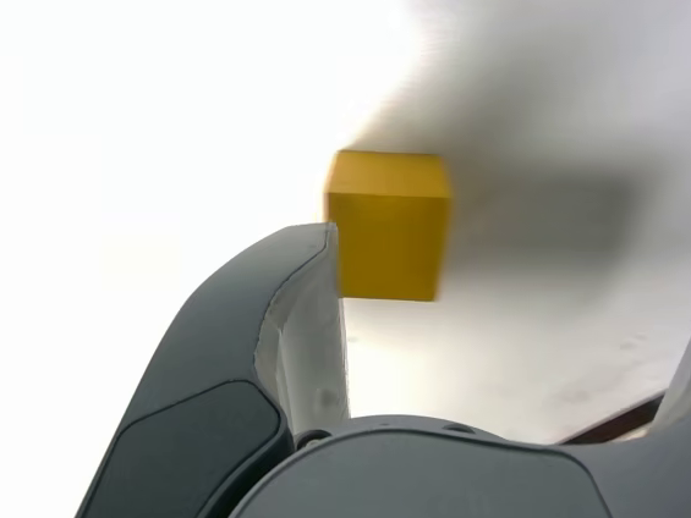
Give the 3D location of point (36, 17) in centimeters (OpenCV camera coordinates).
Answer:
(-10.7, -8.4, 16.3)

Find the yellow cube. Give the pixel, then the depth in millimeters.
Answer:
(389, 226), 154 millimeters

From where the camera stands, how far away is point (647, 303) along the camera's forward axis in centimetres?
21.2

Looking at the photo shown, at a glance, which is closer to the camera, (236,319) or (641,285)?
(236,319)

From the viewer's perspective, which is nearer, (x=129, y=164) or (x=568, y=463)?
(x=568, y=463)

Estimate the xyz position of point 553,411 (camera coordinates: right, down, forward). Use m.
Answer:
(0.109, 0.080, 0.251)

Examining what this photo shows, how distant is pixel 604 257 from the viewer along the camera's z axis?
201 millimetres

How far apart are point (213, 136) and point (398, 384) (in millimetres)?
151

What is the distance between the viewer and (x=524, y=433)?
0.857ft

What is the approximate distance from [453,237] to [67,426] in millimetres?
256

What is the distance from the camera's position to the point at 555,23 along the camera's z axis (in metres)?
0.16

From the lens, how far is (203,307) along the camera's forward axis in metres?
0.09

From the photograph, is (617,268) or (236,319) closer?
(236,319)

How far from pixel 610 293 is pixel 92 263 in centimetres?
23.4

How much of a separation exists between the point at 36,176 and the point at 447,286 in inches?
7.13

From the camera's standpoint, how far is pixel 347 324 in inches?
8.97

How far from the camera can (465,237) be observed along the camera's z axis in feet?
0.66

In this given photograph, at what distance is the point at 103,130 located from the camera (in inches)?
7.21
